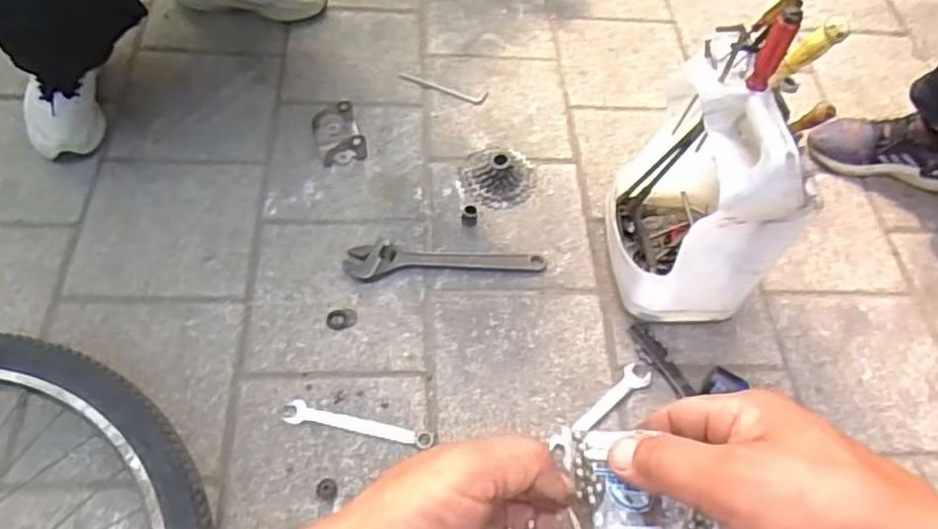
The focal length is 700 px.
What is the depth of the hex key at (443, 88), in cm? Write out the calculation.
Opposite edges: (398, 77), (487, 97)
Physical size across the view ≈ 15.6 cm
Size in the image = sqrt((487 - 398)^2 + (97 - 77)^2) = 91 px
Distance = focal length * physical size / size in the image = 700 * 15.6 / 91 = 120.0 cm
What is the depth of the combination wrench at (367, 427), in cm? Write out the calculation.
Opposite edges: (283, 409), (434, 438)
Physical size across the view ≈ 18.3 cm
Size in the image = sqrt((434 - 283)^2 + (438 - 409)^2) = 154 px
Distance = focal length * physical size / size in the image = 700 * 18.3 / 154 = 83.2 cm
